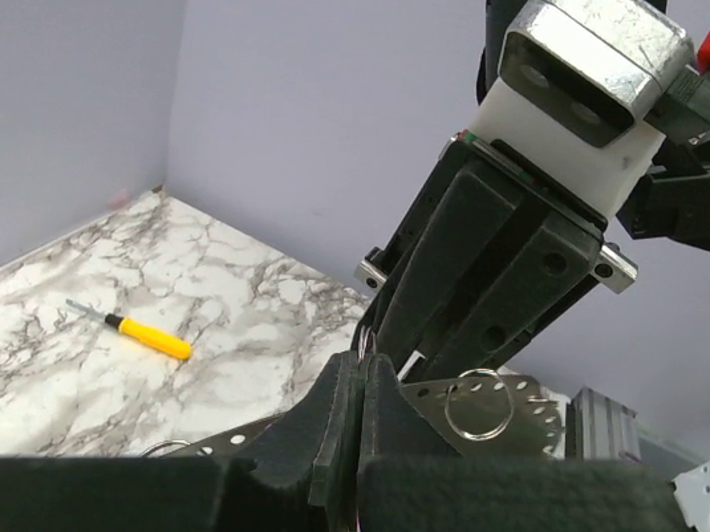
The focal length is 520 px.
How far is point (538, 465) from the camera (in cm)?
3.2
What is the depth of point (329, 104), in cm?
70.2
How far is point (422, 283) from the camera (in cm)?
18.0
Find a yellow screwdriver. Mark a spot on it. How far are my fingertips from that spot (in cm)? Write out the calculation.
Where the fingertips would meet: pixel (361, 365), depth ≈ 14.9 cm
Yellow screwdriver: pixel (149, 336), depth ≈ 57.6 cm
Forward = object depth - fingertip depth = 57.6 - 14.9 = 42.7 cm
Right of the fingertips ≈ -25.6 cm
Down from the fingertips ≈ 2.2 cm
Distance = √(forward² + right² + down²) = √(42.7² + (-25.6)² + 2.2²) = 49.8 cm
